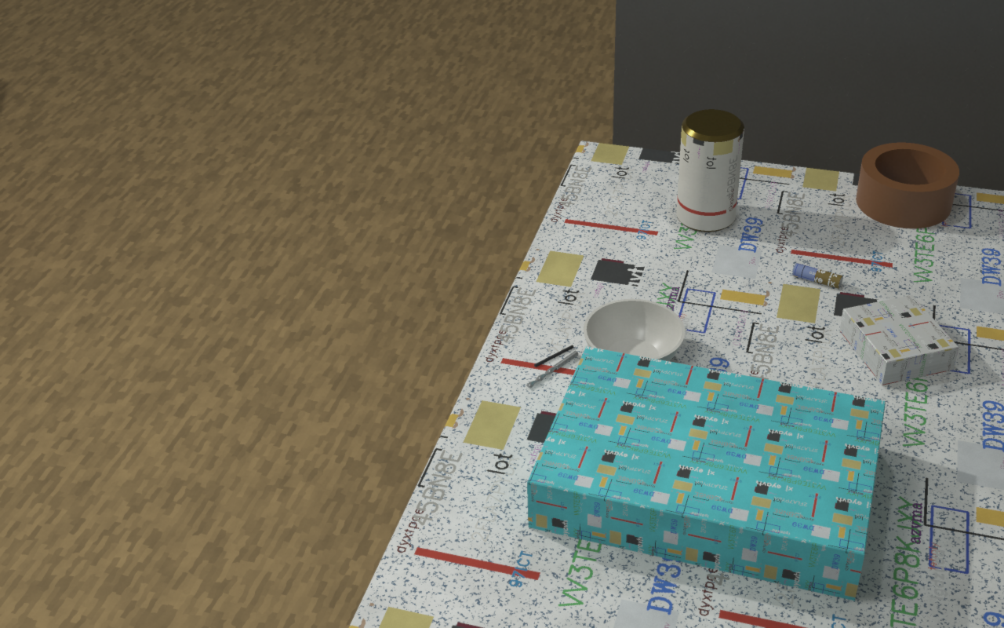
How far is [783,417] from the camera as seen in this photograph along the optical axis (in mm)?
1078

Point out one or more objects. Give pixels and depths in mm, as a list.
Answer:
- can (709, 169): 1343 mm

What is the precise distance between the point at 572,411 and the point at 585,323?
0.150 m

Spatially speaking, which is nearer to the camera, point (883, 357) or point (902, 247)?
point (883, 357)

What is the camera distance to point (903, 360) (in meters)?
1.174

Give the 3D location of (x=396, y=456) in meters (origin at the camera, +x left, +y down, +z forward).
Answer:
(0.206, 0.278, 2.453)

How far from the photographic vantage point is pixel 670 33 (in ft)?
5.599

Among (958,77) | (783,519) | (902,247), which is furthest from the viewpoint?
(958,77)

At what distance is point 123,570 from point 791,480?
5.132 feet

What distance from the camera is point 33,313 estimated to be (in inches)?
112.43

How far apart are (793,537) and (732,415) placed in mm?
142

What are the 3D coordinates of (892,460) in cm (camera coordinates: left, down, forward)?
(-34.4, 12.9, 111.0)

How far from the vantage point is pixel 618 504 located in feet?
3.310

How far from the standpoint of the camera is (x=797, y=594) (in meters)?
0.997

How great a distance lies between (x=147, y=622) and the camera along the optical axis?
215.4cm

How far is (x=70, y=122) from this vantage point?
3.553m

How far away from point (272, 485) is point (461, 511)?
1.392 m

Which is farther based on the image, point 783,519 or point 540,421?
point 540,421
